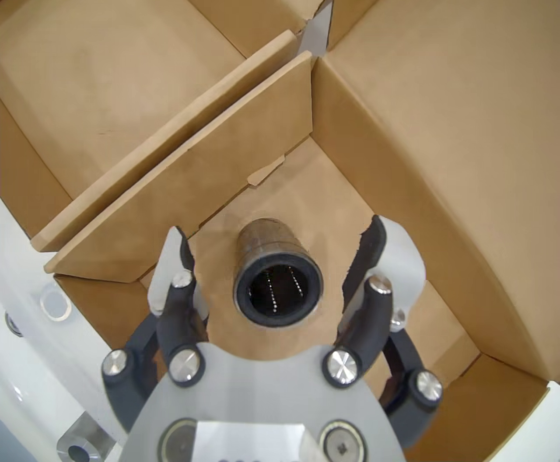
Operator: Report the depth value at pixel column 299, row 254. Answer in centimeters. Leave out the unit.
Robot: 10.2
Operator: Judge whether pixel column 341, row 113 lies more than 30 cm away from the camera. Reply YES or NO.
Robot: NO
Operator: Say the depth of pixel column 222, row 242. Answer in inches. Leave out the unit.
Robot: 7.2
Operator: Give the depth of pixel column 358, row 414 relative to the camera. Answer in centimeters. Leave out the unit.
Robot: 4.8
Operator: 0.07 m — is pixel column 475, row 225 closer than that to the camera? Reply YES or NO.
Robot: NO
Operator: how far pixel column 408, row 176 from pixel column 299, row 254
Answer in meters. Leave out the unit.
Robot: 0.087
